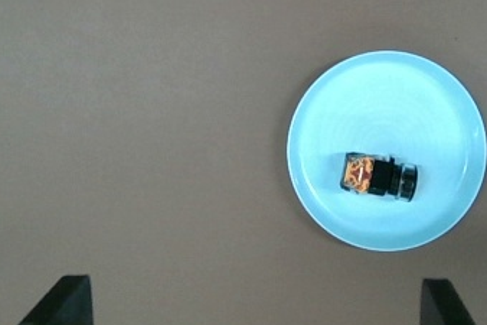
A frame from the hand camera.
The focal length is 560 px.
Measured side to side, is the blue plate at (383, 104) larger than 13 cm? Yes or no?

Yes.

